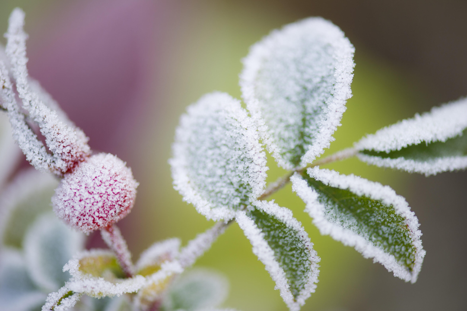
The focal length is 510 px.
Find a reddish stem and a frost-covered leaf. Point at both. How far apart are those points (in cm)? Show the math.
Reddish stem: at (118, 248), depth ≈ 5.8 cm
Frost-covered leaf: at (299, 87), depth ≈ 5.9 cm
Difference in the image plane ≈ 2.7 cm
Depth difference = 5.9 − 5.8 = 0.1 cm
Total distance = √(difference in the image plane² + depth difference²) = √(2.7² + 0.1²) = 2.7 cm
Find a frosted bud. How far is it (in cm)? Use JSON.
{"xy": [96, 193], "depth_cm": 5.3}
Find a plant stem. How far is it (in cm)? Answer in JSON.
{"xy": [222, 226], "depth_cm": 5.8}
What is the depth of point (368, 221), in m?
0.054
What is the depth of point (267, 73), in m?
0.061
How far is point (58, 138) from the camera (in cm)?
5.2
